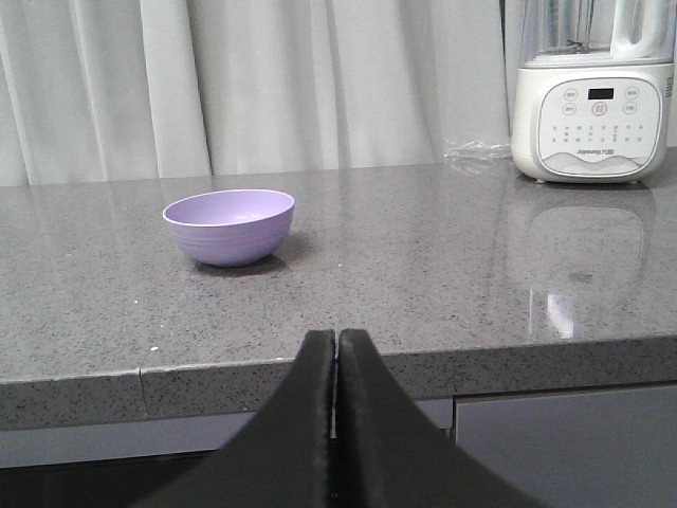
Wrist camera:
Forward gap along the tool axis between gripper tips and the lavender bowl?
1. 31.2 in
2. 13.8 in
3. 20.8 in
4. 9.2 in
2.

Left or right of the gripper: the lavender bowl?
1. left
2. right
1.

